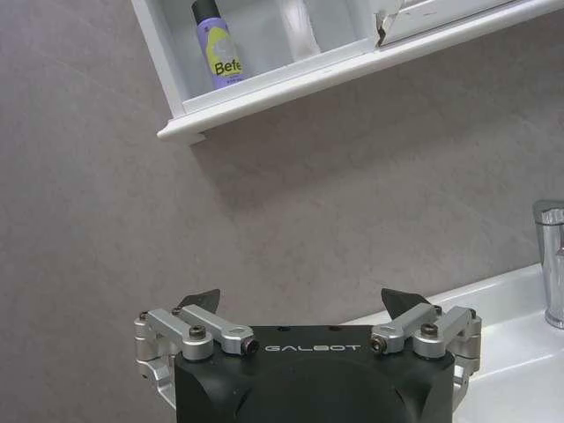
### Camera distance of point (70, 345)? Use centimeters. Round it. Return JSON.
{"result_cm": 44}

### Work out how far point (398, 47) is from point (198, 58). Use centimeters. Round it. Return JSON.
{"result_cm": 21}

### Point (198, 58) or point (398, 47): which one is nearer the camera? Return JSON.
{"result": "point (398, 47)"}

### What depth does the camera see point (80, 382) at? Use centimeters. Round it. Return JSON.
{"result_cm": 45}

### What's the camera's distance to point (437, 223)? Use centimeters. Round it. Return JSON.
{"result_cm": 42}

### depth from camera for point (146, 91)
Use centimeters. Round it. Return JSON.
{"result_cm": 39}

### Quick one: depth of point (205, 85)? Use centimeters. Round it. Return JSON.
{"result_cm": 38}

